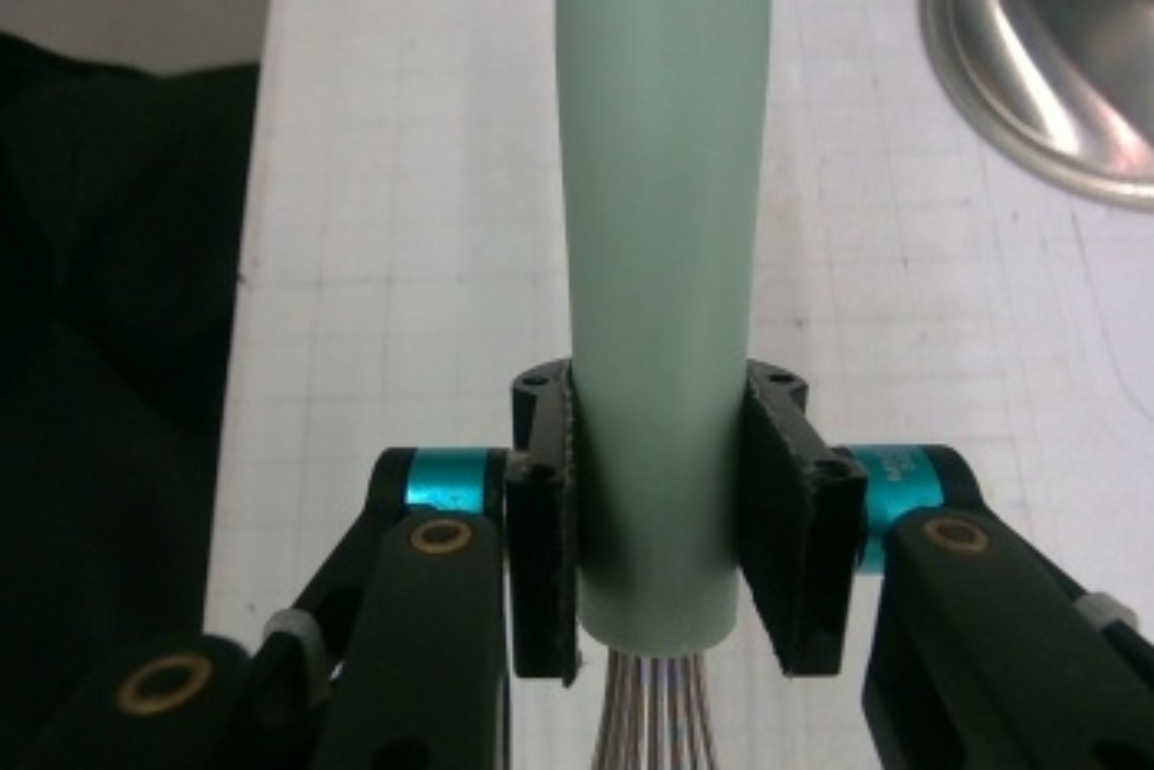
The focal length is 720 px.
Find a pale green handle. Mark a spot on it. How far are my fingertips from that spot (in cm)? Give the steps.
Where the fingertips would meet: at (633, 436), depth ≈ 11.2 cm
Pale green handle: at (662, 57), depth ≈ 7.4 cm
Forward = object depth − fingertip depth = 7.4 − 11.2 = -3.8 cm
Right of the fingertips ≈ 0.0 cm
Down from the fingertips ≈ -4.2 cm
Total distance = √(forward² + right² + down²) = √((-3.8)² + 0.0² + (-4.2)²) = 5.7 cm
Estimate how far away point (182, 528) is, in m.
0.307
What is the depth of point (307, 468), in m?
0.216
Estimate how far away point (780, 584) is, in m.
0.081
